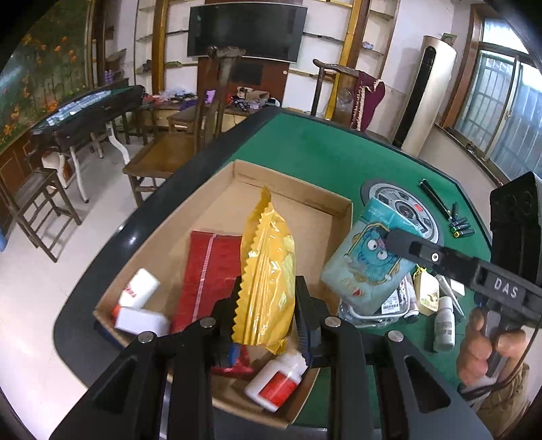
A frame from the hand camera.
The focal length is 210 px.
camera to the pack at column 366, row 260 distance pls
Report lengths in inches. I'd estimate 5.5 in.
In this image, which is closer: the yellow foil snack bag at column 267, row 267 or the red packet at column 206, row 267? Pretty sure it's the yellow foil snack bag.
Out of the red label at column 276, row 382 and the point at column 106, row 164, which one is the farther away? The point at column 106, row 164.
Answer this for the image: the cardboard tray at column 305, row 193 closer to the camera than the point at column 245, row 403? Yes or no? No
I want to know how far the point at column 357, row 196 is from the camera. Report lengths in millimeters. Roughly 387 mm.
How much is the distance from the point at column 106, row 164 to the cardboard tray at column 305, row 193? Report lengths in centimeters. 224.6 cm
